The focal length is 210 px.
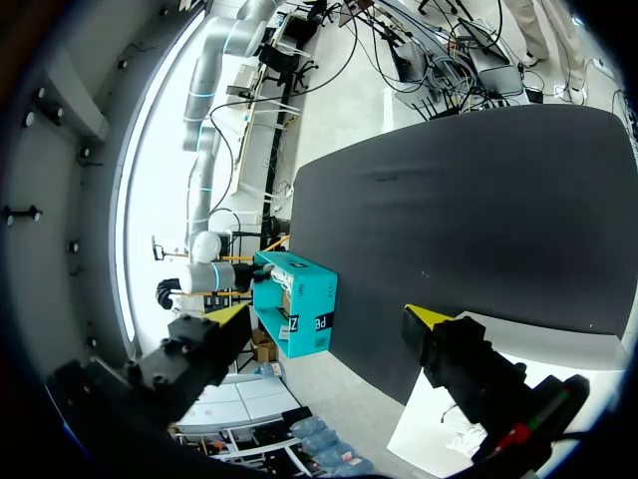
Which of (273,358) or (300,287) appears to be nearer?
(300,287)

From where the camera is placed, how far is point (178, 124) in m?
2.425

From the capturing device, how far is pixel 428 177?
16.01 inches

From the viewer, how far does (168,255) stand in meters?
1.995

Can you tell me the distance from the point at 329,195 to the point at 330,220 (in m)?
0.089

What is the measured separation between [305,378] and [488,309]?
2696 millimetres

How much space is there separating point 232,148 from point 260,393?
12.778 feet

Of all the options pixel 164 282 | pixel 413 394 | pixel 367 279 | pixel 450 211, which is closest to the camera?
pixel 413 394

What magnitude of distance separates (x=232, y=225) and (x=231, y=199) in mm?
408

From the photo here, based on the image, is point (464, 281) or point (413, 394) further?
point (464, 281)

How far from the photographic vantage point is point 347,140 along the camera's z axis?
1881mm

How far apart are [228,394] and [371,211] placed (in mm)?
3309

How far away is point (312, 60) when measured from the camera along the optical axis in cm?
262.9

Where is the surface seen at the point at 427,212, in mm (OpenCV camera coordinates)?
(220, -48, 409)

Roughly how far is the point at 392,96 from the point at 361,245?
4.736ft

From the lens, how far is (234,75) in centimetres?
275.2

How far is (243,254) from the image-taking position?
10.661 feet

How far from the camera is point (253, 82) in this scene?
2.743 meters

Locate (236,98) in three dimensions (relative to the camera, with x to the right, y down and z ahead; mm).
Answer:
(-1484, -2321, 2803)

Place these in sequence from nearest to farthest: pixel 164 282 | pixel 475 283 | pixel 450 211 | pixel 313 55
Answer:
pixel 475 283 < pixel 450 211 < pixel 164 282 < pixel 313 55

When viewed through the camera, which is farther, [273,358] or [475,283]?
[273,358]

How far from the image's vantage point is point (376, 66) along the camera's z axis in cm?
154.6

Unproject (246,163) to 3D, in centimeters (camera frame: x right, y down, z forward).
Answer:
(-128.8, -119.4, 320.4)
